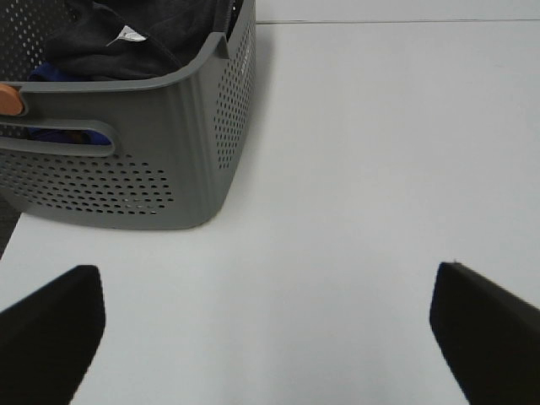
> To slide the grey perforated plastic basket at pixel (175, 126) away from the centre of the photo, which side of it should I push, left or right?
right
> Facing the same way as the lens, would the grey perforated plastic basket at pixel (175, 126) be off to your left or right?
left
